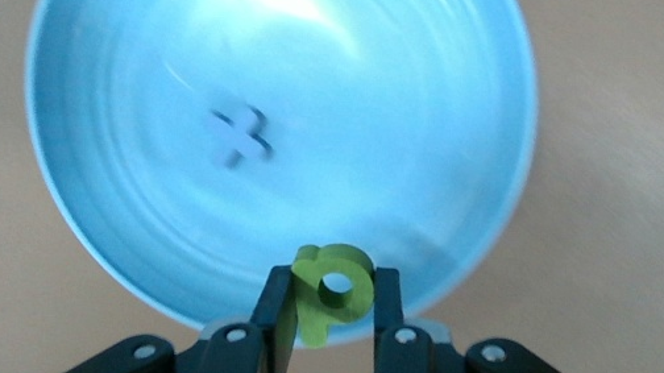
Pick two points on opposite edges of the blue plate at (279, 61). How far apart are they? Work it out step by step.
Physical size: about 19.6 cm
Opposite edges: (28, 94), (533, 63)
Size in the image = sqrt((533 - 28)^2 + (94 - 63)^2) = 506 px
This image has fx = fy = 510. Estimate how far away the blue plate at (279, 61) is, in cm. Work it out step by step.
Depth = focal length * physical size / size in the image = 510 * 19.6 / 506 = 19.8 cm
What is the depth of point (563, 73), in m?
0.22
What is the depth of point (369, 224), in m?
0.23
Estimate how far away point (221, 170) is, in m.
0.23
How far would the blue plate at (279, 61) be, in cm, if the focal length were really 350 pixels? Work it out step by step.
Depth = focal length * physical size / size in the image = 350 * 19.6 / 506 = 13.6 cm
